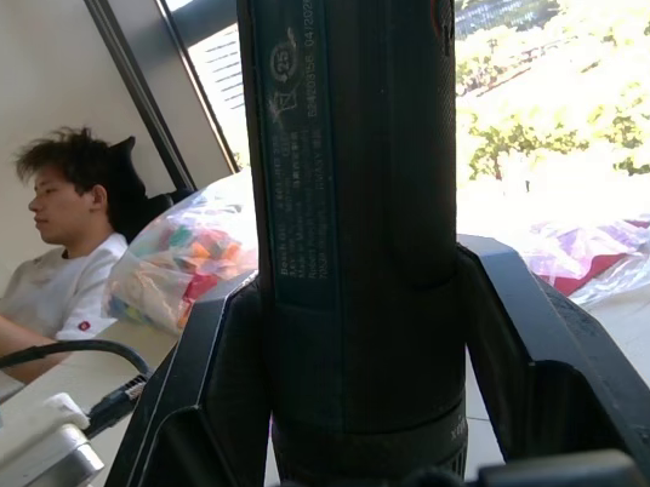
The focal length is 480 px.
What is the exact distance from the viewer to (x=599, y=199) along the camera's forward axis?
357 millimetres

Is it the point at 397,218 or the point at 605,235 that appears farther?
the point at 605,235

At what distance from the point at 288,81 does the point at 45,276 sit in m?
1.083

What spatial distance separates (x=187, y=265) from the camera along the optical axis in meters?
0.537

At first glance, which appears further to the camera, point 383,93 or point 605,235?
point 605,235

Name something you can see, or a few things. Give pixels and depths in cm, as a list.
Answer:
- white shirt [60, 284]: 94.0 cm

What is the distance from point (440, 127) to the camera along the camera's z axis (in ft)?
0.236

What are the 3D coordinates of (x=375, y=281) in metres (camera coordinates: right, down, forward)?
(0.008, 0.006, 0.073)

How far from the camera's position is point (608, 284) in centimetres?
32.1

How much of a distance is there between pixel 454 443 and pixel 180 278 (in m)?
0.485

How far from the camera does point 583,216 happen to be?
0.360m

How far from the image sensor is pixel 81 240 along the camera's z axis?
0.963m

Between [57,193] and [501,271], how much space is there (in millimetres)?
1037

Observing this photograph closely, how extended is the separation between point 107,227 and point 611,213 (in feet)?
3.005

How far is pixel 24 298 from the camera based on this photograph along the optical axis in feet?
3.196

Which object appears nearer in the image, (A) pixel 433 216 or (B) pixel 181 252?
(A) pixel 433 216

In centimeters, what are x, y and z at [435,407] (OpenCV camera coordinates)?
(1.9, 2.8, 7.9)

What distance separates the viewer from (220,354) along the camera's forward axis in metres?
0.069
